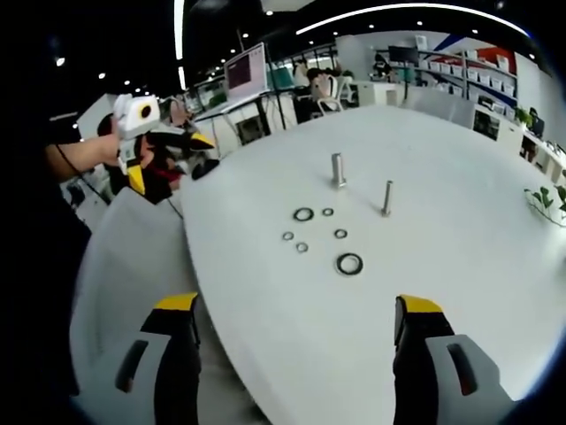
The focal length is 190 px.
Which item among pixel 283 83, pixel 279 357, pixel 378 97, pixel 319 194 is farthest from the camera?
pixel 378 97

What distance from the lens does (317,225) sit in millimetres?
292

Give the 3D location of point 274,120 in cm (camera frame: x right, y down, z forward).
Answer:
(-19.7, -121.2, 215.1)

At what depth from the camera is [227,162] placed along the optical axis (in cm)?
58.5

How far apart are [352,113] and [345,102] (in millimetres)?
3227

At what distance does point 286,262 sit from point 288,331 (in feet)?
0.316

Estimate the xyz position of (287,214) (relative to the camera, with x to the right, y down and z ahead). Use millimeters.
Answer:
(-4, -3, 325)

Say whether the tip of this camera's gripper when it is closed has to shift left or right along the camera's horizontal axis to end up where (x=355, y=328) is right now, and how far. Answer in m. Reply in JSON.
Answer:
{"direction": "right", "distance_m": 0.066}

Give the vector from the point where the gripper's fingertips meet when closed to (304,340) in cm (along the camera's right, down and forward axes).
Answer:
(1.1, 7.0, 4.3)

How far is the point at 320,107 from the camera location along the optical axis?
7.439 feet

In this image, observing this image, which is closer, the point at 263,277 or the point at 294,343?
the point at 294,343

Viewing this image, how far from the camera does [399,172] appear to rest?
1.167 ft

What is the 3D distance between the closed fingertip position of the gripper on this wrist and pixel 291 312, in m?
0.086

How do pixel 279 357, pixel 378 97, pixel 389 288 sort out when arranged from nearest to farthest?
pixel 279 357 < pixel 389 288 < pixel 378 97

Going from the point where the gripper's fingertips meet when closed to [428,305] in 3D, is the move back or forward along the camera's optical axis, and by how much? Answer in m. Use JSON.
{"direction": "back", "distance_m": 0.052}

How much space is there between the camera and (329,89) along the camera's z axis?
6.960ft

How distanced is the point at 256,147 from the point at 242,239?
44.3 centimetres

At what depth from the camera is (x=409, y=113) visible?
73.6cm

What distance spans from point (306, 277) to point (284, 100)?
7.895ft

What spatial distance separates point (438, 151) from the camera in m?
0.400

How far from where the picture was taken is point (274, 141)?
25.37 inches

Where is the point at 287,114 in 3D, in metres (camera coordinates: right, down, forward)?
(-0.030, -1.330, 2.192)

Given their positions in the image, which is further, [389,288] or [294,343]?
[389,288]

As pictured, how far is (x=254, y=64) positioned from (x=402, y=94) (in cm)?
405.7

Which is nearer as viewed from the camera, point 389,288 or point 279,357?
point 279,357

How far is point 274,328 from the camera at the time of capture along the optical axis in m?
0.184

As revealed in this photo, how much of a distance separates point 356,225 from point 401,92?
4496mm
